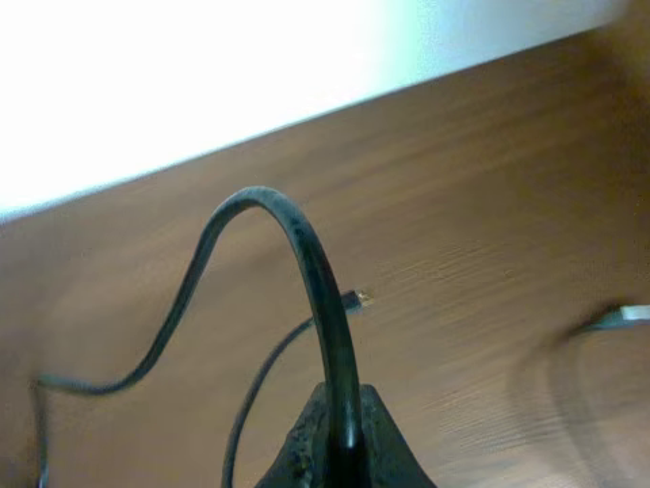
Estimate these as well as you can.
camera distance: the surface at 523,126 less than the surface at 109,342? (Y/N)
N
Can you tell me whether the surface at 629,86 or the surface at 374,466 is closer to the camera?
the surface at 374,466
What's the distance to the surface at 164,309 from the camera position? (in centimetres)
~45.8cm
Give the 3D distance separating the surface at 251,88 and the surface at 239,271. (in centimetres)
~19.6cm
